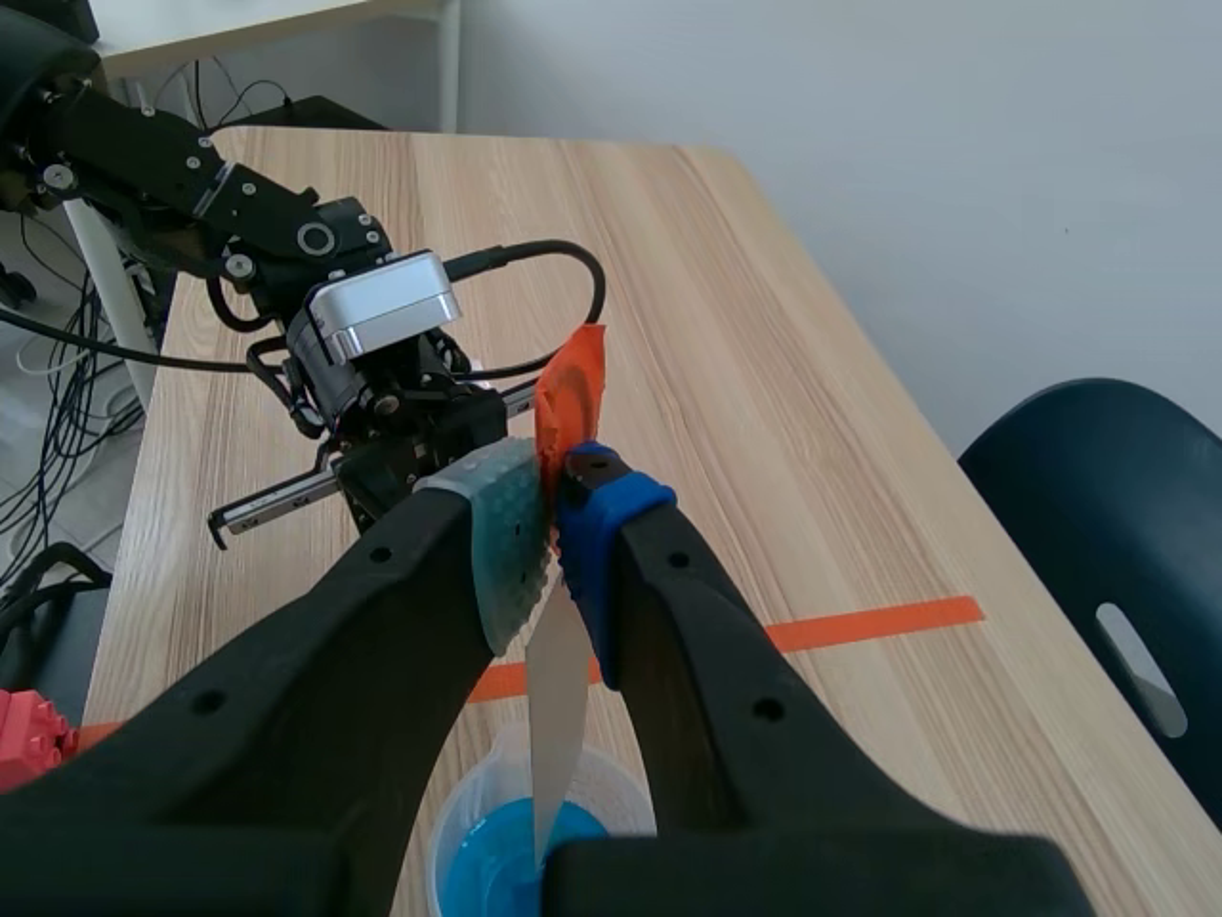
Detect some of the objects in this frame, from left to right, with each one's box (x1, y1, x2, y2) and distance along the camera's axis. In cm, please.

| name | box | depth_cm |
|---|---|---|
| red plastic block | [0, 692, 78, 791] | 33.7 |
| orange tape strip | [468, 596, 983, 703] | 41.9 |
| dark blue chair | [960, 380, 1222, 827] | 57.4 |

